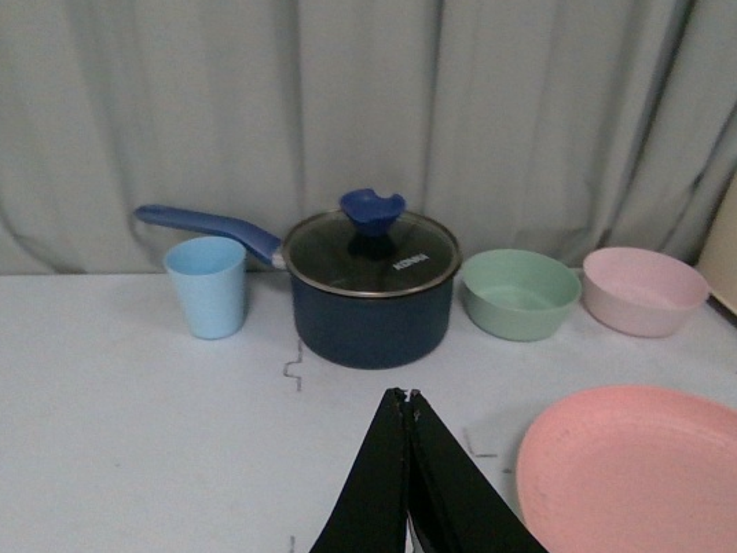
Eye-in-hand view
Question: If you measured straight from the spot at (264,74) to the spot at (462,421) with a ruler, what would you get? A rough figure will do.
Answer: 363 mm

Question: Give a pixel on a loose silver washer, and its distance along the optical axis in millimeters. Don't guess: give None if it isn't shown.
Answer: None

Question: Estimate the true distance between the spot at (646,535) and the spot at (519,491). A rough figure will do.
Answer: 88 mm

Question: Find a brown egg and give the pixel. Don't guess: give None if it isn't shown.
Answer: None

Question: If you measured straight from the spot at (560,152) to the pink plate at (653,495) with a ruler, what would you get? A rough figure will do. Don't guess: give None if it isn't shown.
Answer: 338 mm

